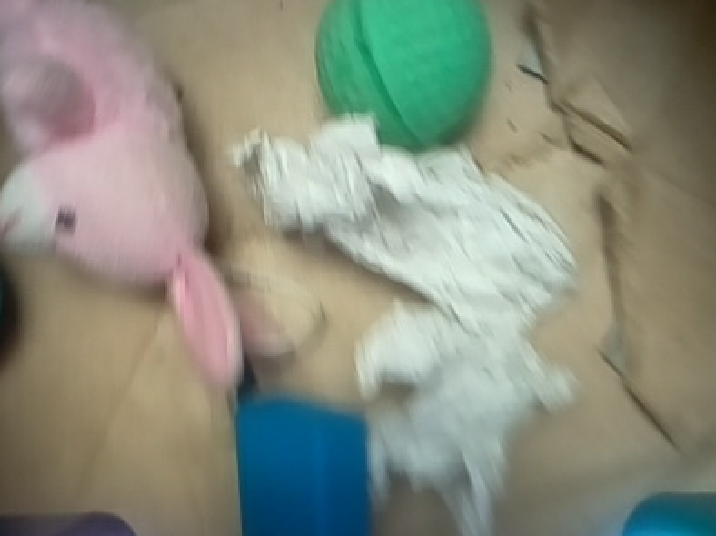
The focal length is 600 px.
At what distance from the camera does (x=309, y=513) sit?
0.119 metres

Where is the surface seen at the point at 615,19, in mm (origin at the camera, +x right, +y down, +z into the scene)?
(70, -68, 167)

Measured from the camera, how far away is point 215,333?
0.130 meters

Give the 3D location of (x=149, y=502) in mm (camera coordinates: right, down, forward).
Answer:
(-56, 62, 153)

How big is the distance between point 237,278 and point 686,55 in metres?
0.136

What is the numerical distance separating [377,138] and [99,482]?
0.374 ft

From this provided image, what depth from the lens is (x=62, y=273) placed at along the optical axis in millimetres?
158

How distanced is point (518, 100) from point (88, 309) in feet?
0.421

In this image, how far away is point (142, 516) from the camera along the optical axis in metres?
0.153

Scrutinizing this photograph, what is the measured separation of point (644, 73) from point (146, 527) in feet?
0.599

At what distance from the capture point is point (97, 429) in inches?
6.10

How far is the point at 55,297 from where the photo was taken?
0.519 feet

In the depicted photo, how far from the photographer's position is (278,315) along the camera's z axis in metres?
0.156

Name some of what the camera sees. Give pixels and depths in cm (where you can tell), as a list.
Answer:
- blue block (304,535): 11.9 cm
- crumpled white paper (438,289)
- pink plush bunny (102,191): 12.8 cm
- green ball (404,49)

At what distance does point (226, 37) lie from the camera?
0.548 feet
